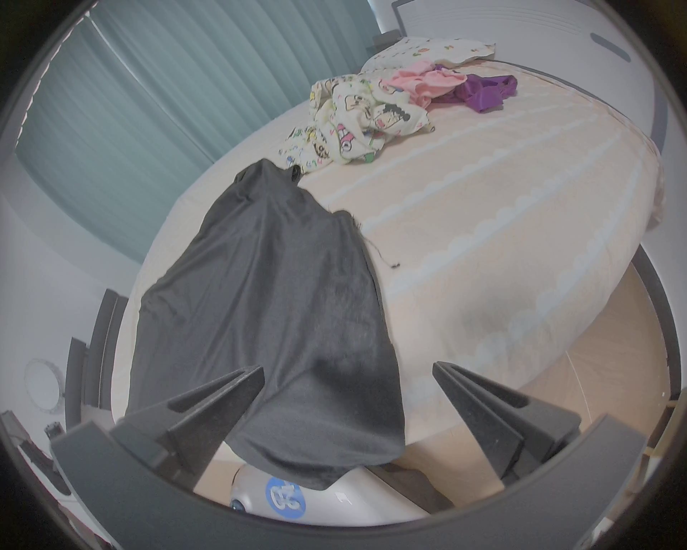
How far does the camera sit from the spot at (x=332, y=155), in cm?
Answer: ~26 cm.
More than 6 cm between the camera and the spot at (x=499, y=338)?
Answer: Yes.
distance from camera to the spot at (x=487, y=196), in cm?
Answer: ~15 cm.
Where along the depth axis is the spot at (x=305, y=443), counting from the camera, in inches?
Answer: ~4 in.
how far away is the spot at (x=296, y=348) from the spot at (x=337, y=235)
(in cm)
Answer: ~11 cm.
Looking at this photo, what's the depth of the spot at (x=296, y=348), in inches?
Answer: ~6 in.
